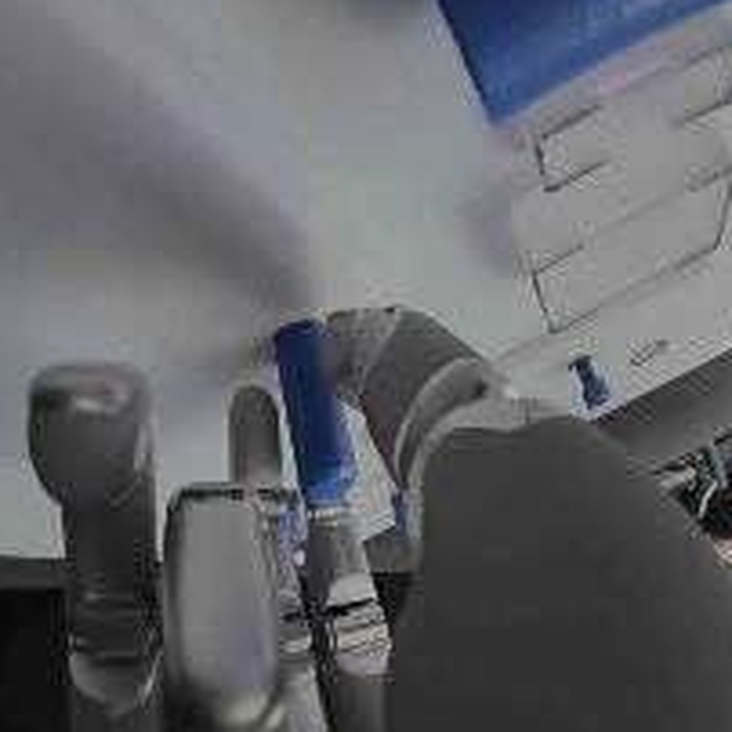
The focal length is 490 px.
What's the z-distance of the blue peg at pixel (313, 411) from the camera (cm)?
12.6 cm

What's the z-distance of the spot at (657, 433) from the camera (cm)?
46.3 cm

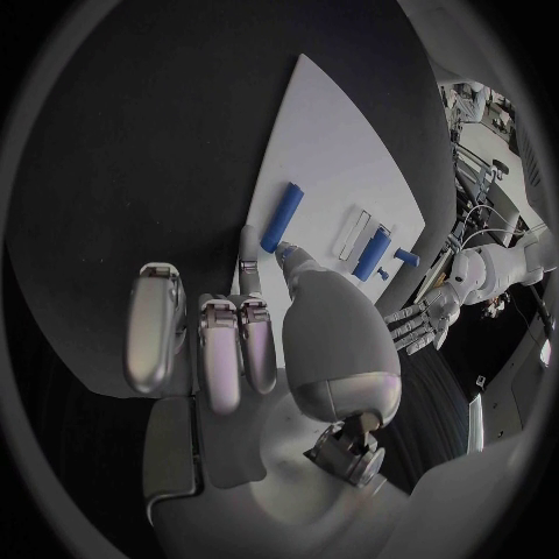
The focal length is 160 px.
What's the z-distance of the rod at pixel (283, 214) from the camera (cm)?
11.7 cm

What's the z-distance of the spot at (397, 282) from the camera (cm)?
38.0 cm

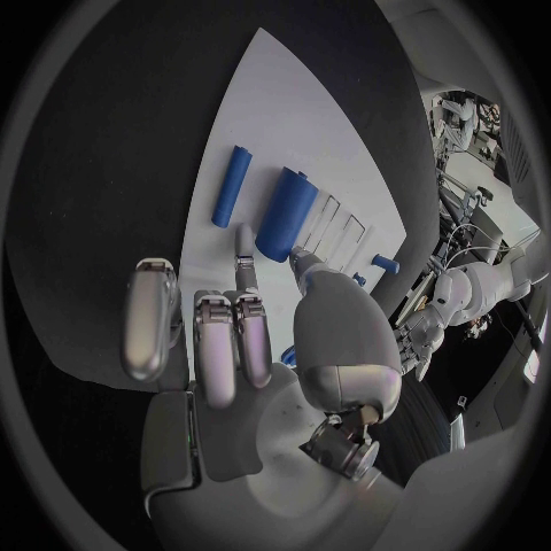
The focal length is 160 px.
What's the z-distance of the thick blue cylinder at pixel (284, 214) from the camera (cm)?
11.2 cm

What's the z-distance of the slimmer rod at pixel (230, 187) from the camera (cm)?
10.1 cm

